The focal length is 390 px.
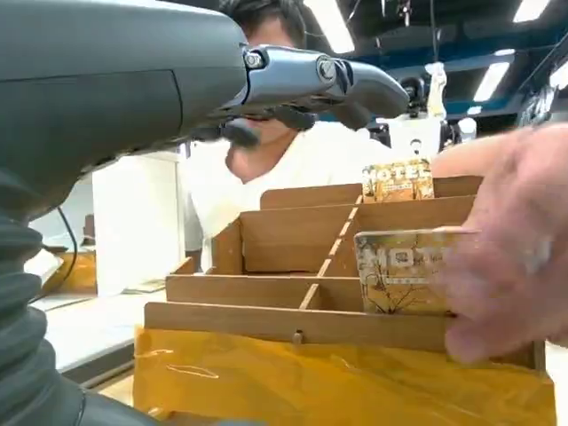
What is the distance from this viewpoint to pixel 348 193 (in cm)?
32.4

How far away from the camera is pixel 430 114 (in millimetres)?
2045

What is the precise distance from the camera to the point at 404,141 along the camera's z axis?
205.3 cm

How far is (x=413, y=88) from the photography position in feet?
7.271

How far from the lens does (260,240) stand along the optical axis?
0.313 metres

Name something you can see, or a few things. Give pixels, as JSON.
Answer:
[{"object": "card", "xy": [401, 269]}]

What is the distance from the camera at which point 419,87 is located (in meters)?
2.186
